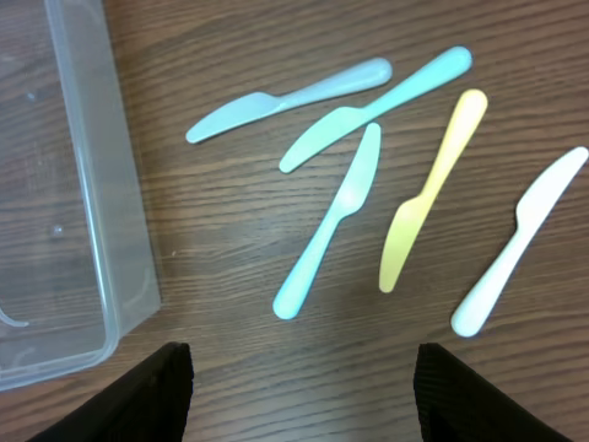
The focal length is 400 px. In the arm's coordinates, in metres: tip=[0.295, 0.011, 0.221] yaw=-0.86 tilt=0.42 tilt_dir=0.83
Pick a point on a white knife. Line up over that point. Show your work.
White knife: pixel (542, 194)
Where the gripper would land: (313, 260)
Error right in the image ≈ 0.178 m
Error up in the image ≈ 0.054 m
Image right, in the arm's axes = (cos(yaw), sin(yaw)) = (cos(-0.86), sin(-0.86)) = (0.652, -0.758)
Image up, in the arm's axes = (-sin(yaw), cos(yaw)) = (0.758, 0.652)
Move = error right × image right + error up × image up = 0.178 × (0.652, -0.758) + 0.054 × (0.758, 0.652) = (0.157, -0.100) m
Goal = tip + move = (0.295, 0.011) + (0.157, -0.100) = (0.452, -0.089) m
Length of the move = √(0.157² + (-0.100)²) = 0.186 m
Lined up before the move (within 0.02 m)? 0.186 ≥ 0.02, so no
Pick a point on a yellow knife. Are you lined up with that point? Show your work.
Yellow knife: pixel (473, 103)
Where the gripper would land: (313, 260)
Error right in the image ≈ 0.124 m
Error up in the image ≈ 0.124 m
Image right, in the arm's axes = (cos(yaw), sin(yaw)) = (cos(-0.86), sin(-0.86)) = (0.652, -0.758)
Image up, in the arm's axes = (-sin(yaw), cos(yaw)) = (0.758, 0.652)
Move = error right × image right + error up × image up = 0.124 × (0.652, -0.758) + 0.124 × (0.758, 0.652) = (0.175, -0.013) m
Goal = tip + move = (0.295, 0.011) + (0.175, -0.013) = (0.470, -0.002) m
Length of the move = √(0.175² + (-0.013)²) = 0.175 m
Lined up (within 0.02 m)? 0.175 ≥ 0.02, so no
